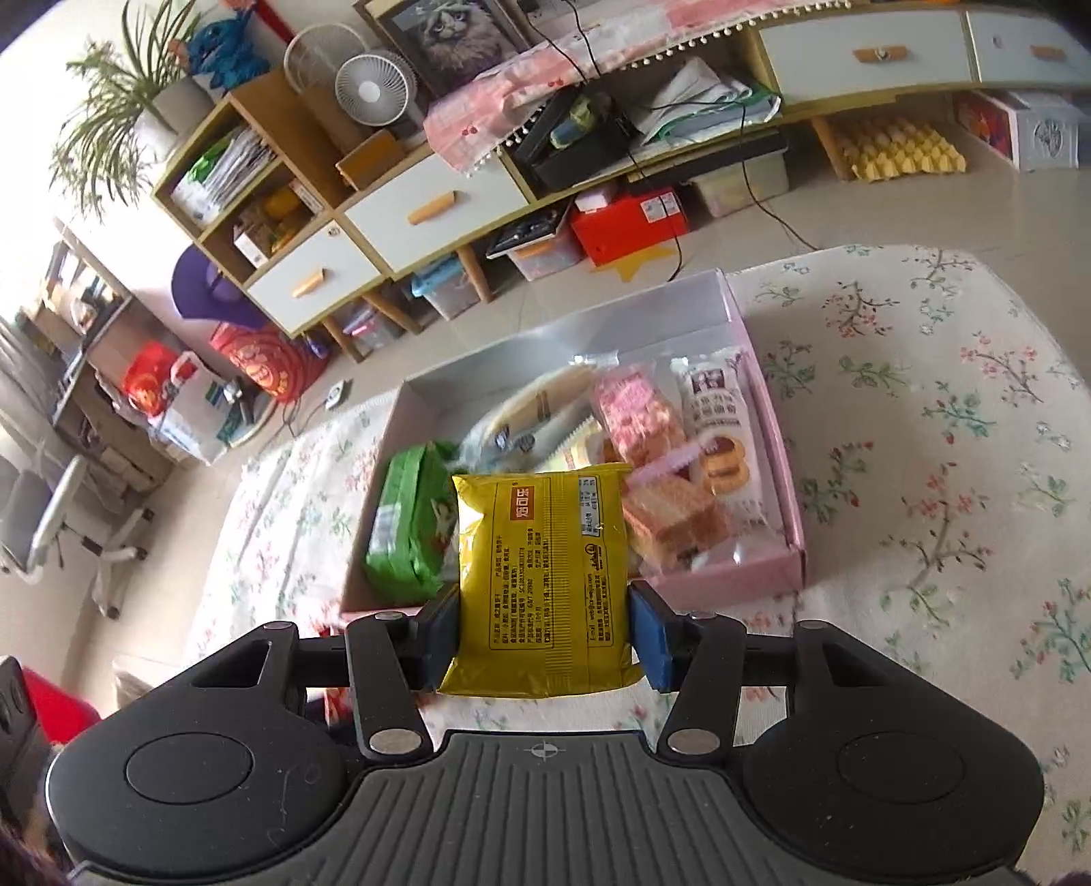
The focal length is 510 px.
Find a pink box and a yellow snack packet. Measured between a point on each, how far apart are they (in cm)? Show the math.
Pink box: pixel (785, 559), depth ~ 18.1 cm
Yellow snack packet: pixel (546, 580), depth ~ 13.2 cm
Difference in the image plane ~ 9.3 cm
Depth difference = 18.1 - 13.2 = 4.9 cm
Distance = sqrt(difference in the image plane**2 + depth difference**2) = sqrt(9.3**2 + 4.9**2) = 10.5 cm
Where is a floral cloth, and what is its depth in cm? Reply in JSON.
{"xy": [921, 478], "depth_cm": 20.1}
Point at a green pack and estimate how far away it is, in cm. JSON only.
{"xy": [410, 525], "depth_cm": 28.9}
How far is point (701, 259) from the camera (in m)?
0.88
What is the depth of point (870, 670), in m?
0.07
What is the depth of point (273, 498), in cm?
49.2
